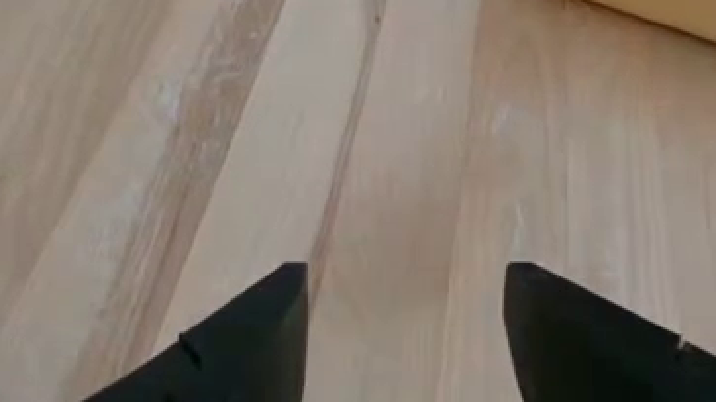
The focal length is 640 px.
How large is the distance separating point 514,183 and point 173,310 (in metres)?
0.148

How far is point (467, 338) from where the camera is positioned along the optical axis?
0.755ft

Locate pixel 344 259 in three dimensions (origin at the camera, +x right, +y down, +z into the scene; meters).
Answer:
(-0.005, 0.022, 0.236)

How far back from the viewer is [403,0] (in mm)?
317

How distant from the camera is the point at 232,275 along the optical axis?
0.223 metres

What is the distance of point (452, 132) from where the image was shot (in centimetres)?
27.9

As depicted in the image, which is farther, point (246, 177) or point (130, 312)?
point (246, 177)

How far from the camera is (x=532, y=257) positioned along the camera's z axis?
25.4 centimetres

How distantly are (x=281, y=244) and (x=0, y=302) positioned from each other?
9.4cm

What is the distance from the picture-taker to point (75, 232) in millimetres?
219

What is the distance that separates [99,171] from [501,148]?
6.52 inches

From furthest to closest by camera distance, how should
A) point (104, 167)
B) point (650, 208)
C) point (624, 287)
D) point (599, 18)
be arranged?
point (599, 18), point (650, 208), point (624, 287), point (104, 167)

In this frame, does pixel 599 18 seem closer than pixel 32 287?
No

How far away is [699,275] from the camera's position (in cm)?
26.6

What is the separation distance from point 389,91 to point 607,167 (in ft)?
0.339

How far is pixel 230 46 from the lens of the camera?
0.911 ft

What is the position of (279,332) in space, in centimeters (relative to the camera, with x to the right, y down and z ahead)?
(-1.0, 1.7, 8.1)

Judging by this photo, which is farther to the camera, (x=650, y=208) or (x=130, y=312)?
(x=650, y=208)

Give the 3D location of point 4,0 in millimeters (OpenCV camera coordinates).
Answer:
(-152, -86, 265)

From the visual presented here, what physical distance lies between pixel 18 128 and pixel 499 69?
0.211m

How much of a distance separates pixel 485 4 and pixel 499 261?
14.8cm

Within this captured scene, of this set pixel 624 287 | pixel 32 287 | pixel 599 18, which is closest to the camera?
pixel 32 287

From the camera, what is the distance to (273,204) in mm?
241
